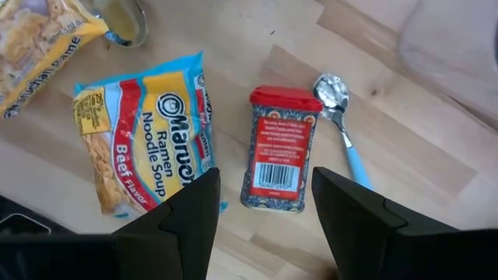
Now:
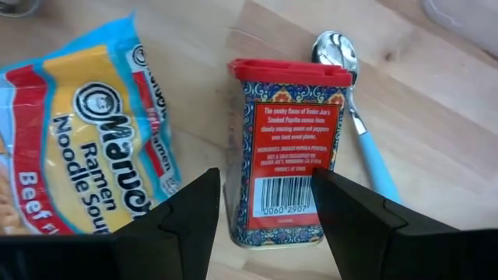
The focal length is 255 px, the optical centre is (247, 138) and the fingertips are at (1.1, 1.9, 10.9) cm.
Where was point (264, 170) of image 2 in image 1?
[262, 158]
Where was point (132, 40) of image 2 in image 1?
[199, 70]
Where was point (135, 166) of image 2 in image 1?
[188, 149]
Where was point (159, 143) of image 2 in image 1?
[204, 136]
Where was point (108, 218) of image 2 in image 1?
[166, 182]
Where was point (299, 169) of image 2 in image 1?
[285, 161]
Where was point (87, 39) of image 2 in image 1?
[170, 66]
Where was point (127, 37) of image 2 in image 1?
[195, 68]
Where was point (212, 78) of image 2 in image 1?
[244, 95]
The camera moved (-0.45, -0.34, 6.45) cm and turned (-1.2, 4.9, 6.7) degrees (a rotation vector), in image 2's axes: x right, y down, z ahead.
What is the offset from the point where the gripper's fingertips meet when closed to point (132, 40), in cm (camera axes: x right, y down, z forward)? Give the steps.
In image 1: (199, 70)
Lens distortion: small
Without the rotation = (199, 70) rotated by (1.2, -4.9, -6.7) degrees = (167, 70)
Parallax in x = 167 - 132 = 35 px
Pixels from centre = 167 - 247 = -80 px
Depth = (focal length * move right - pixels from centre * move ahead) / parallax = (255 * (-0.45) - (-80) * 6.45) / 35 = (-114.75 - (-516)) / 35 = 401.25 / 35 = 11.5 cm
Right of the camera = (x - centre x) * depth / focal length = (132 - 247) * 11.5 / 255 = -5.2 cm
Down from the camera = (y - centre y) * depth / focal length = (40 - 138) * 11.5 / 255 = -4.4 cm
Offset = (right, down, depth) - fingertips = (-5.2, -4.4, 11.5) - (1.1, 1.9, 10.9) = (-6.3, -6.3, 0.6) cm
If I closed now, would that point be between the fingertips? no
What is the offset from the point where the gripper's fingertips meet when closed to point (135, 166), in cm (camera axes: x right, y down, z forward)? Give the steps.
In image 1: (188, 149)
Lens distortion: small
Without the rotation = (188, 149) rotated by (1.2, -4.9, -6.7) degrees = (166, 152)
Parallax in x = 166 - 135 = 31 px
Pixels from centre = 166 - 247 = -81 px
Depth = (focal length * move right - pixels from centre * move ahead) / parallax = (255 * (-0.45) - (-81) * 6.45) / 31 = (-114.75 - (-522.45)) / 31 = 407.7 / 31 = 13.2 cm
Right of the camera = (x - centre x) * depth / focal length = (135 - 247) * 13.2 / 255 = -5.8 cm
Down from the camera = (y - centre y) * depth / focal length = (166 - 138) * 13.2 / 255 = 1.4 cm
Offset = (right, down, depth) - fingertips = (-5.8, 1.4, 13.2) - (1.1, 1.9, 10.9) = (-6.9, -0.5, 2.3) cm
If I closed now, would that point be between the fingertips? no
